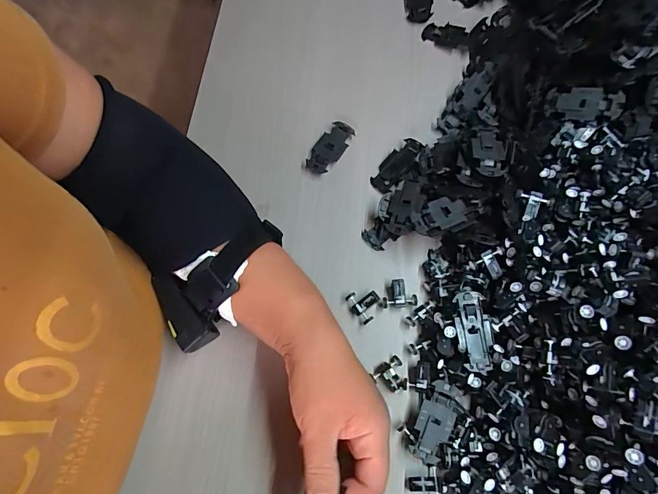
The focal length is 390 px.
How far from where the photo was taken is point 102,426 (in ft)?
0.85

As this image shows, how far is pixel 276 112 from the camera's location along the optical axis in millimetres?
576

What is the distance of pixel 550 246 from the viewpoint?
0.32m

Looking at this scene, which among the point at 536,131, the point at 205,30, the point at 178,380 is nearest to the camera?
the point at 178,380

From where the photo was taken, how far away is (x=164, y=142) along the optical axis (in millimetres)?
322

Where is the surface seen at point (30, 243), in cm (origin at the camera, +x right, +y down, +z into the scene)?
(-14.8, -0.1, 19.5)

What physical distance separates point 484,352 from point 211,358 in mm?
243

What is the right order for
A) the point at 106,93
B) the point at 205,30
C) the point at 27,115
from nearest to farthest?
the point at 27,115 → the point at 106,93 → the point at 205,30

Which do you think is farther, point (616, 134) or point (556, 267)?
point (616, 134)

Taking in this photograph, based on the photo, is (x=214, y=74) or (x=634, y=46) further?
(x=214, y=74)

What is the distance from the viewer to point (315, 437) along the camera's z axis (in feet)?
0.84

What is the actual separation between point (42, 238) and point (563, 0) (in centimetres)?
50.9

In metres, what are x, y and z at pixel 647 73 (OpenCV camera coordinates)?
(0.292, -0.158, 0.358)

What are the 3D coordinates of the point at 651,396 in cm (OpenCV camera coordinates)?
(20.8, 9.7, 24.2)

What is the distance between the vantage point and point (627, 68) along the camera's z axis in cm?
36.8

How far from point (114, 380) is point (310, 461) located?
0.472 feet

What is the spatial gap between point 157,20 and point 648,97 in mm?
1633

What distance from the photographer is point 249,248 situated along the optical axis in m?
0.30

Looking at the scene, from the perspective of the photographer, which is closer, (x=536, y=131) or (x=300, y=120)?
(x=536, y=131)

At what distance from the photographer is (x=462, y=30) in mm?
461

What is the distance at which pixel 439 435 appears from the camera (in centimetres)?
31.1

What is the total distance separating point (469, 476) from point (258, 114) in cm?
52.1

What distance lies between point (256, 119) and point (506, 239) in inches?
16.11
